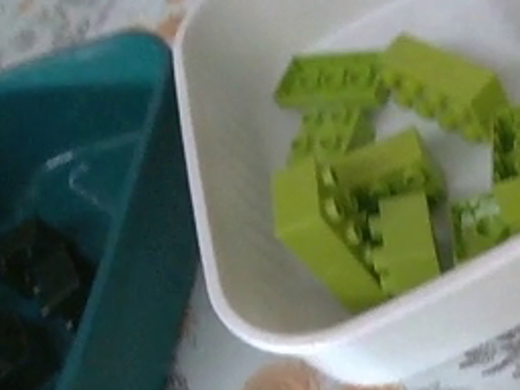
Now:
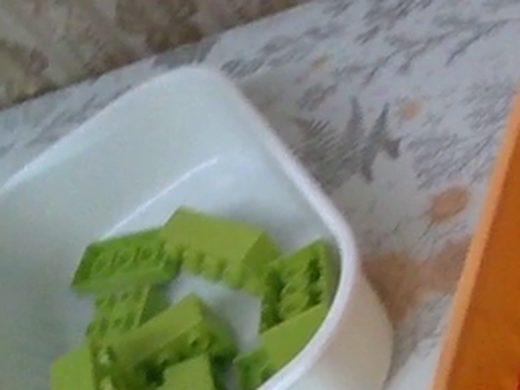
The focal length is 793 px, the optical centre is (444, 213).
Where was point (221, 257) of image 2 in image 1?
[443, 94]
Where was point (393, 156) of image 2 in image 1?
out of view
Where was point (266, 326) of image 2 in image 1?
[499, 177]
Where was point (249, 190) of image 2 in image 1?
[469, 28]
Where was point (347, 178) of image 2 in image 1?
out of view
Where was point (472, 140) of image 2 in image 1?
out of view
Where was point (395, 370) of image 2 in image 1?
out of view
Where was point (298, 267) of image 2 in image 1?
out of view
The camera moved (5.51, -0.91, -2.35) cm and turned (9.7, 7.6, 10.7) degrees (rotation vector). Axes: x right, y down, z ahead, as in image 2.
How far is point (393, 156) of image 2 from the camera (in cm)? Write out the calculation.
Same point in image 1: out of view, so can't triangulate
Estimated depth ~ 42.3 cm
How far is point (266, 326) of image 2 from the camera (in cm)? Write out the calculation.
Same point in image 1: (499, 177)
Lens distortion: small
Without the rotation = (499, 177) rotated by (-9.7, -7.6, -10.7) degrees = (399, 311)
Parallax in x = 399 - 266 = 133 px
Pixels from centre = 399 - 444 = -45 px
Depth = (focal length * move right - pixels from centre * move ahead) / parallax = (793 * 5.51 - (-45) * (-2.35)) / 133 = (4369.43 - 105.75) / 133 = 4263.68 / 133 = 32.1 cm
